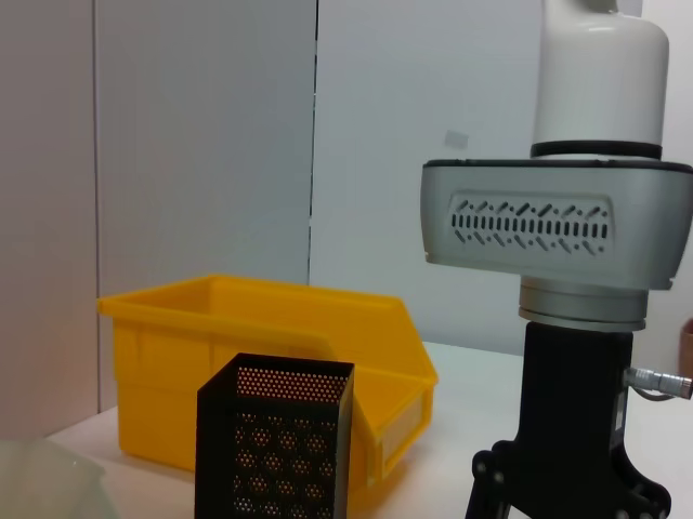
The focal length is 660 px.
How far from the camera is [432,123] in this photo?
86.4 centimetres

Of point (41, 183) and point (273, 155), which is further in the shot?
point (273, 155)

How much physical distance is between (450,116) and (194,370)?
1.768ft

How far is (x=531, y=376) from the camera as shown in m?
0.27

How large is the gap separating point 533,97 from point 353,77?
0.779 feet

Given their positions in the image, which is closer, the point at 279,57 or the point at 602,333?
the point at 602,333

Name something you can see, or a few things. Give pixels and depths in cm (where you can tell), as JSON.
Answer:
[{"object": "yellow bin", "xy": [271, 346], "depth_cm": 42.0}, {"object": "black mesh pen holder", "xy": [277, 437]}]

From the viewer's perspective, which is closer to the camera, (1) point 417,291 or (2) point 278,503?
(2) point 278,503

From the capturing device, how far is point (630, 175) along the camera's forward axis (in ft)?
0.74

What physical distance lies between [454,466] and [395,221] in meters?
0.45

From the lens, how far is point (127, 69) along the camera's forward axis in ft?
1.88

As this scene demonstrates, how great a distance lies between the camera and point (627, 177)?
0.23 meters

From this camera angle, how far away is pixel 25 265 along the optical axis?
495mm

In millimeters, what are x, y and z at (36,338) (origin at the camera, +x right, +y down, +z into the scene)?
(-231, 59, 510)

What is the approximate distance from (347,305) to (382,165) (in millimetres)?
398

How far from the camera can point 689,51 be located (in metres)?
1.63

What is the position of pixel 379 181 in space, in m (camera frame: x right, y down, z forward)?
(0.055, -0.111, 0.899)

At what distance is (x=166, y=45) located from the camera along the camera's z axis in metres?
0.62
